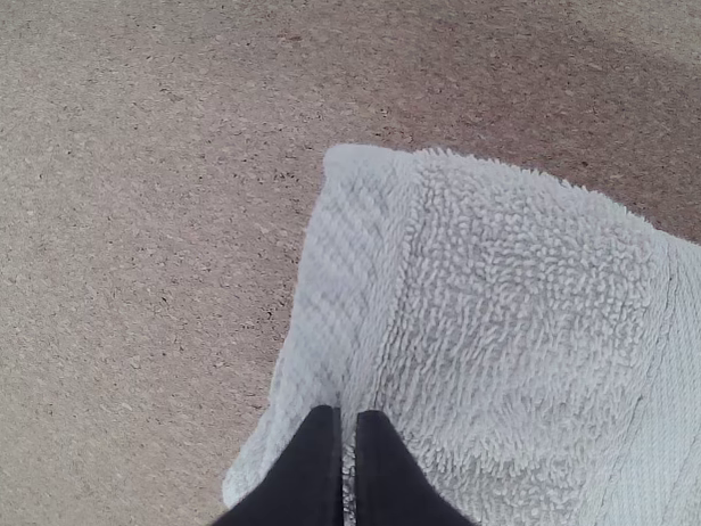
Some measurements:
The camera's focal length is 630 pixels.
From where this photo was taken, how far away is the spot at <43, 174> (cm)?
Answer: 15.7 centimeters
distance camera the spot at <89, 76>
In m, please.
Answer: 0.156 meters
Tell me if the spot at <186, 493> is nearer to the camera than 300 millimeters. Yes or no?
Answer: yes
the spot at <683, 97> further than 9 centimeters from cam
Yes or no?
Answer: yes
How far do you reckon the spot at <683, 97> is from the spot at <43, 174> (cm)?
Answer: 18.2 centimeters
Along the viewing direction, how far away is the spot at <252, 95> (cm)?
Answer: 15.3 centimeters
